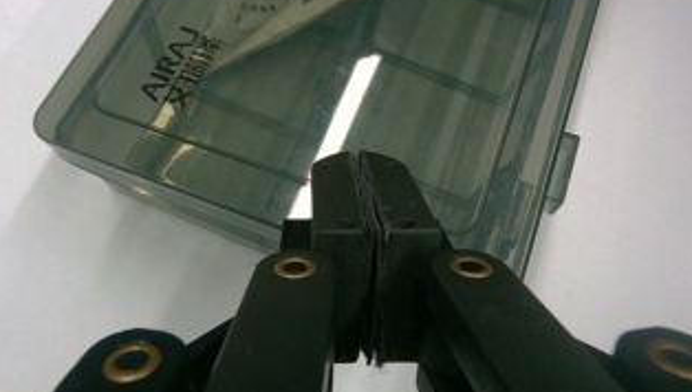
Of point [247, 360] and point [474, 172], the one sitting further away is point [474, 172].
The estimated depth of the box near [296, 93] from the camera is 0.191m.
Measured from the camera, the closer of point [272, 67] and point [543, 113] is point [543, 113].
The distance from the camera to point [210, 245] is 0.168m.
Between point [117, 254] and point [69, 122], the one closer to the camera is point [69, 122].
